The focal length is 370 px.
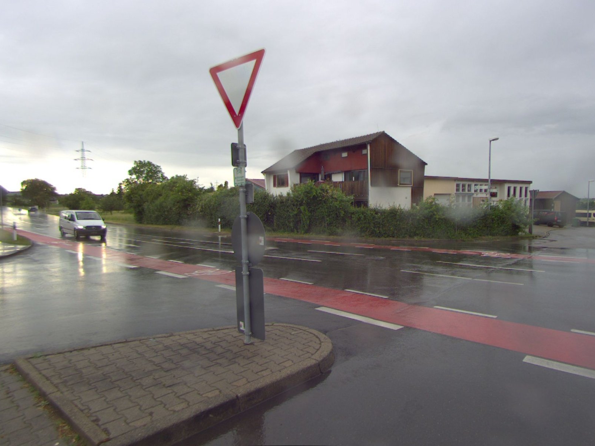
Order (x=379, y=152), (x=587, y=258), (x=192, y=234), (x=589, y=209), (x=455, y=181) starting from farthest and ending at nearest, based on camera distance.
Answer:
1. (x=589, y=209)
2. (x=455, y=181)
3. (x=192, y=234)
4. (x=379, y=152)
5. (x=587, y=258)

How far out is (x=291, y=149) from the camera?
43331 millimetres

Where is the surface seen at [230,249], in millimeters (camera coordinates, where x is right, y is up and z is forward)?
(-752, -291, 4101)

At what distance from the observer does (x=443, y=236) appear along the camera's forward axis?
2248 cm

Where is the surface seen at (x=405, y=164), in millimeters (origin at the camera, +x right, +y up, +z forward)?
(10247, 5338, 34877)

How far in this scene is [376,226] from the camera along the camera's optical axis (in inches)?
910

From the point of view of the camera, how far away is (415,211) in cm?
2278

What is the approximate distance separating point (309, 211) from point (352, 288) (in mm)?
18552

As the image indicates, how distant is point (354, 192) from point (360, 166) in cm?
241

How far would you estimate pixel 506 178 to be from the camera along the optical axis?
45434 millimetres

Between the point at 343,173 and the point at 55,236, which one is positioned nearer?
the point at 55,236

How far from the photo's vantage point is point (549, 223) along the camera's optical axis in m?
44.2

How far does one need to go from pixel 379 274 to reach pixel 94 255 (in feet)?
52.1

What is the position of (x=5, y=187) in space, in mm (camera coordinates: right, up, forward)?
(-17132, 1978, 21302)

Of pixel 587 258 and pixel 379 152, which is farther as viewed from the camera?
pixel 379 152

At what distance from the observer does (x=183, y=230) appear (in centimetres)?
3383

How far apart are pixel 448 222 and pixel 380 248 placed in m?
4.52

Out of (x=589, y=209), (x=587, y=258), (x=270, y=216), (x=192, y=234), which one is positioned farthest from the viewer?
(x=589, y=209)

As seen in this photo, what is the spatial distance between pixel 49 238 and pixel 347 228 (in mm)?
18190

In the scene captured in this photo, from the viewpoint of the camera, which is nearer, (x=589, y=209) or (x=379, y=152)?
(x=379, y=152)

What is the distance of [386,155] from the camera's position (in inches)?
1314

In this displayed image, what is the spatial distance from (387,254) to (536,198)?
48657 millimetres

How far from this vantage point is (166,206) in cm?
3915
